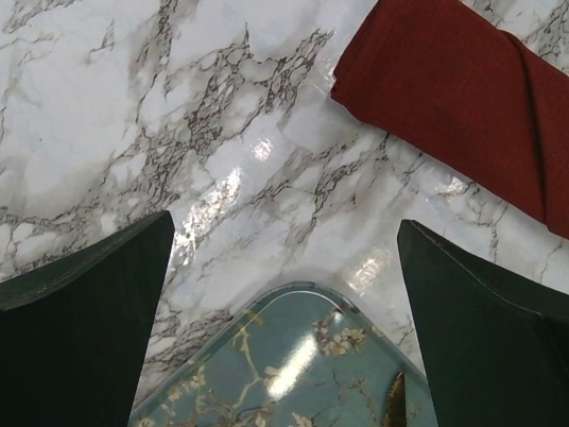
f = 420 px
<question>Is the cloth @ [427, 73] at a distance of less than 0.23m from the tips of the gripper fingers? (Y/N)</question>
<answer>Y</answer>
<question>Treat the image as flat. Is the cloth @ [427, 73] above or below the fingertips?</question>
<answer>above</answer>
